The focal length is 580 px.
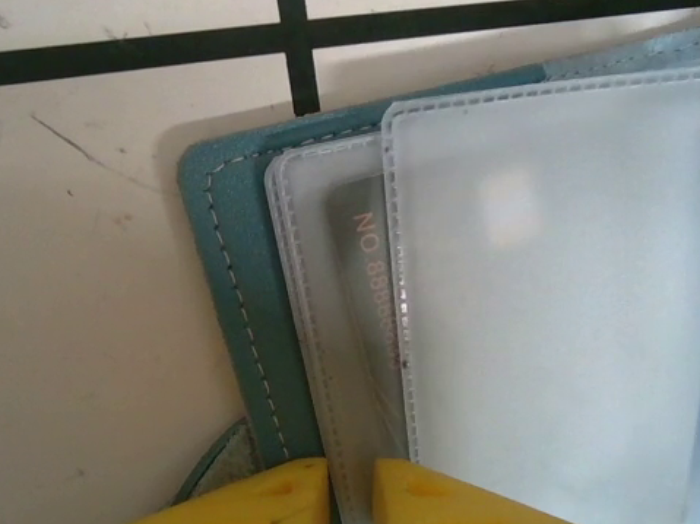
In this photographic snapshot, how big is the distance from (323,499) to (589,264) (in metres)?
0.056

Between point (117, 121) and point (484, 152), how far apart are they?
2.00 inches

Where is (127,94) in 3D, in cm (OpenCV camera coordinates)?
(-2.9, -2.2, 7.6)

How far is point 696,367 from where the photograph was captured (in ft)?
0.352

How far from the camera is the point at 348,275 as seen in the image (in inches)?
3.28

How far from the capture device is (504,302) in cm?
9.1

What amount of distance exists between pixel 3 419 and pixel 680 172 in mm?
111

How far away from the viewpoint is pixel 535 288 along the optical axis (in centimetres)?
9.2

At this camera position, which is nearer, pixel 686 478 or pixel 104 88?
pixel 104 88

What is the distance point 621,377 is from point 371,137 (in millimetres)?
63

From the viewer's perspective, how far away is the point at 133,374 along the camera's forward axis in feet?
0.275

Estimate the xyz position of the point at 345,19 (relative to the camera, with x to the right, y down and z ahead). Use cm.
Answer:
(-0.1, -3.5, 8.4)

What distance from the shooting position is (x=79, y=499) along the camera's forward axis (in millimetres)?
85

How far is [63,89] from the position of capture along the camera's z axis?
7.4 centimetres

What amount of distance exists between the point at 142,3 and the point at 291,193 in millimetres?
31

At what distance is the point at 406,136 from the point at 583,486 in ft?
0.240

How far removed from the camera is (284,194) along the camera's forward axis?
0.259 feet

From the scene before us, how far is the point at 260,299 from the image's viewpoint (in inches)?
3.27

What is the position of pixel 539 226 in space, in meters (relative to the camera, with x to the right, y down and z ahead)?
(0.029, -0.005, 0.089)

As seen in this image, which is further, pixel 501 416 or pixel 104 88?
pixel 501 416
